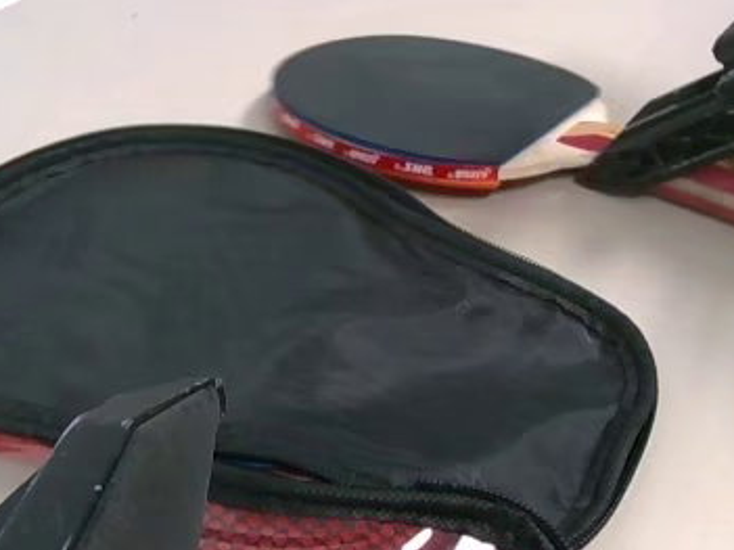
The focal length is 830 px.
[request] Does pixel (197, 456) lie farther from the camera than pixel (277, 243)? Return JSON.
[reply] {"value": false}
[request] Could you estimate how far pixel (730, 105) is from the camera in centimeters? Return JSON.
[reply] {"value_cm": 30.9}
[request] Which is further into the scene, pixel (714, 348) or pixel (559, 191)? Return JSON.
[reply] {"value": "pixel (559, 191)"}
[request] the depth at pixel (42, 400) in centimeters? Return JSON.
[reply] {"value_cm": 25.8}
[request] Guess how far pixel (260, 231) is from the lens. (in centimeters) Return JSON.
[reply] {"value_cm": 33.7}
